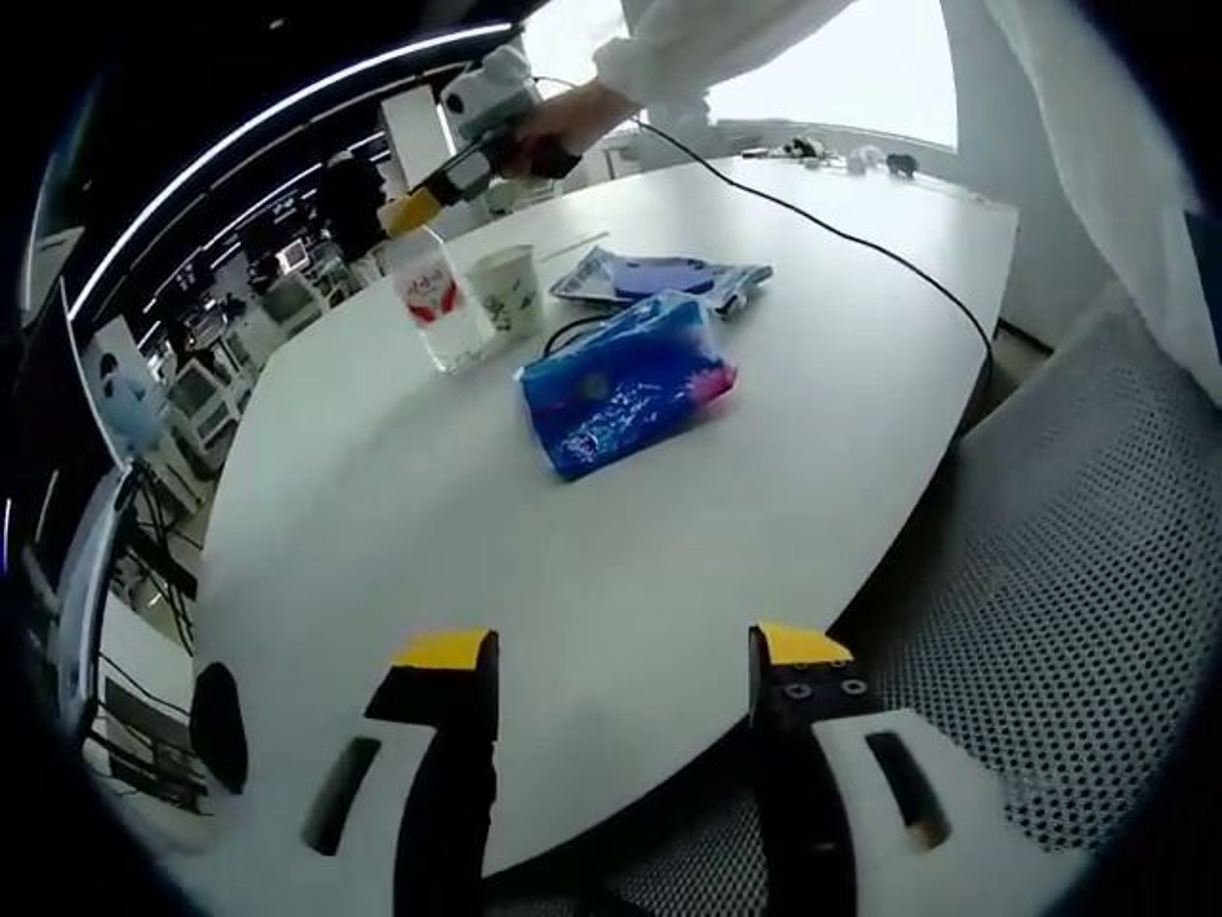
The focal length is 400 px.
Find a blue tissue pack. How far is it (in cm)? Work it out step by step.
Location: (617, 390)
Endpoints: (538, 432), (711, 336)
Apparent span = √((711 − 538)² + (432 − 336)²) = 198 px
True span ≈ 12.9 cm
Distance from the camera = focal length × true span ÷ apparent span = 400 × 12.9 ÷ 198 = 26.1 cm
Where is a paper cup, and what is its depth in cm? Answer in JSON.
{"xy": [503, 277], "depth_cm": 32.8}
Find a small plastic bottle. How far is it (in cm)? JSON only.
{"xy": [426, 281], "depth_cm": 28.9}
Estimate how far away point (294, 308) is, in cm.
192.8
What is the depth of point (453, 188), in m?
0.24
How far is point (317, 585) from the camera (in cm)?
21.5
